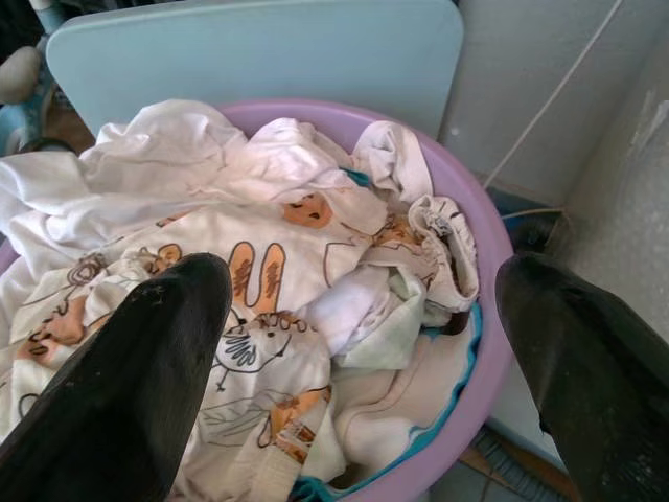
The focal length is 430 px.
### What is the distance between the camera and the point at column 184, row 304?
3.0 inches.

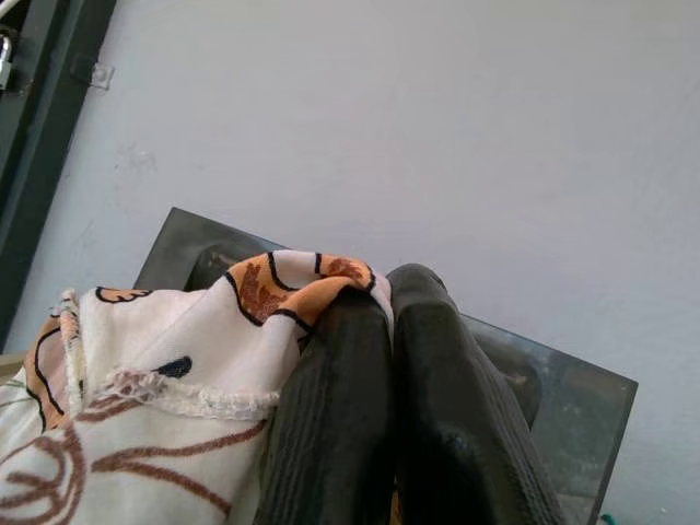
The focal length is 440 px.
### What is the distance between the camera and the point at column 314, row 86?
22.3 inches.

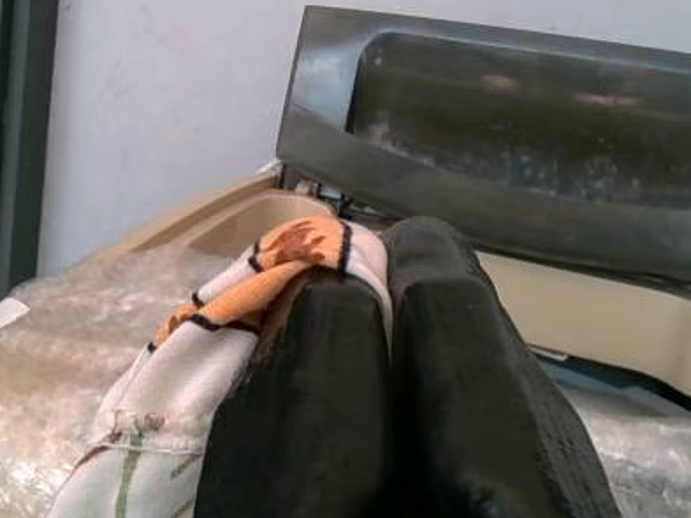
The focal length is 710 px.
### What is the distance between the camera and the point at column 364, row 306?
2.8 inches.

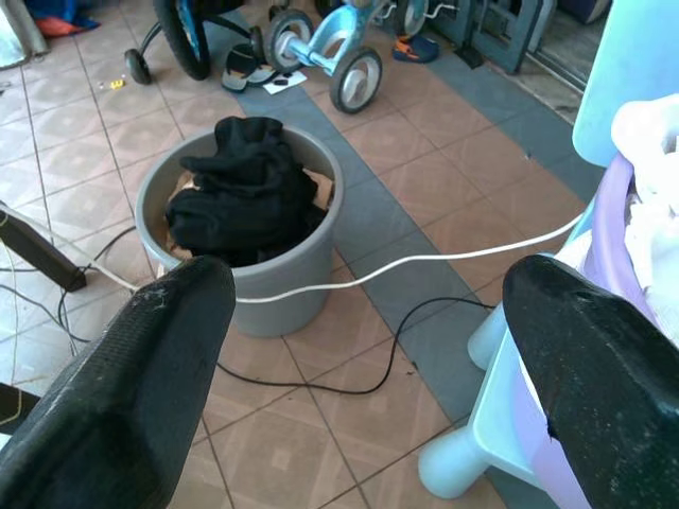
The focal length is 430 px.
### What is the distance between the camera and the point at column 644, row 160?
10.1 inches.

